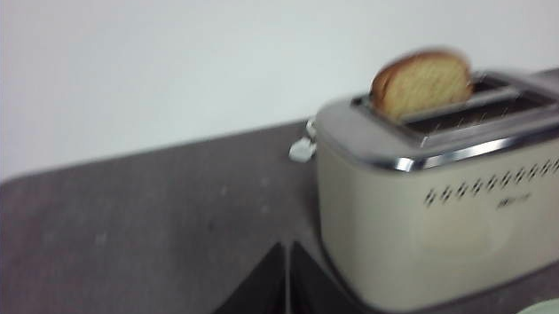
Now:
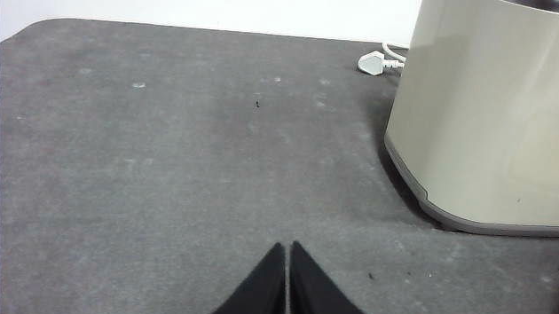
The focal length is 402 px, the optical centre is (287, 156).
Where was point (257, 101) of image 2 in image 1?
[210, 223]
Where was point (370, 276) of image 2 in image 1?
out of view
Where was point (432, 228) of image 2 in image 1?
out of view
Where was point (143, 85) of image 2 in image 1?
[104, 237]
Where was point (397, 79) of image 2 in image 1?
hidden
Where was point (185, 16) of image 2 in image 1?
[127, 144]
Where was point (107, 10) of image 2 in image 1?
[53, 159]
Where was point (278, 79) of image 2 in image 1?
[223, 190]
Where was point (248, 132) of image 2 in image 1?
[208, 261]
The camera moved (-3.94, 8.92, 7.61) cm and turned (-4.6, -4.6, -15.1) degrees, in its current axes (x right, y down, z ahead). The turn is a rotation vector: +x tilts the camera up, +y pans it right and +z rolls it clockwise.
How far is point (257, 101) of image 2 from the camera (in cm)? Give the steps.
Same point in image 1: (210, 223)
Lens distortion: small
Corrected for the turn = (210, 223) rotated by (4.6, 4.6, 15.1) degrees = (233, 172)
Shift in y = 172 - 101 = 71 px
Pixels from centre = 172 - 156 = 16 px
Depth = (focal length × move down - pixels from centre × move ahead) / shift = (402 × 8.92 - 16 × 7.61) / 71 = (3585.84 - 121.76) / 71 = 3464.08 / 71 = 48.8 cm
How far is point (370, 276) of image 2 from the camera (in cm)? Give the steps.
Same point in image 1: out of view, so can't triangulate
Depth by eye ≈ 27.7 cm
